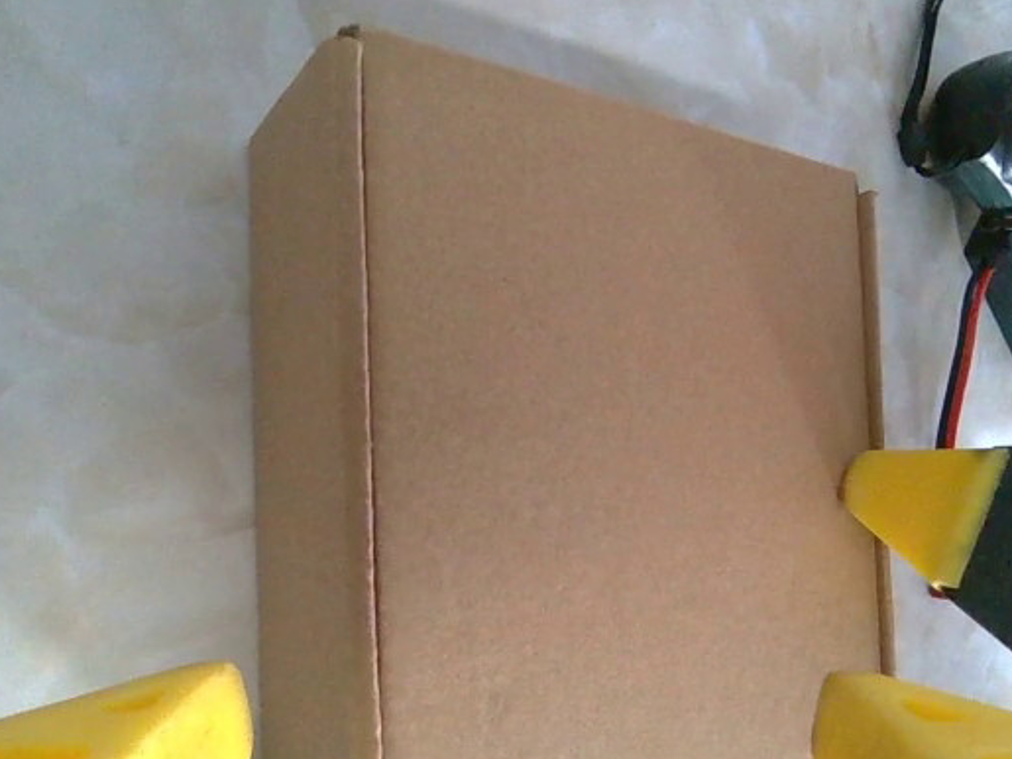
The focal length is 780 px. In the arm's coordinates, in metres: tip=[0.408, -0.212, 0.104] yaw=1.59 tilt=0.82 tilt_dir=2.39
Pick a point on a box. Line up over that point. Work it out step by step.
Box: pixel (570, 577)
Spot straight below the gripper: (392, 657)
Error right in the image ≈ 0.036 m
Error up in the image ≈ 0.011 m
Image right, in the arm's axes = (cos(yaw), sin(yaw)) = (cos(1.59), sin(1.59)) = (-0.019, 1.000)
Image up, in the arm's axes = (-sin(yaw), cos(yaw)) = (-1.000, -0.019)
Move = error right · image right + error up · image up = 0.036 · (-0.019, 1.000) + 0.011 · (-1.000, -0.019) = (-0.012, 0.036) m
Target = tip + move = (0.408, -0.212) + (-0.012, 0.036) = (0.396, -0.176) m
Distance to move = √((-0.012)² + 0.036²) = 0.038 m
Lined up before the move (within 0.02 m)? 0.038 ≥ 0.02, so no
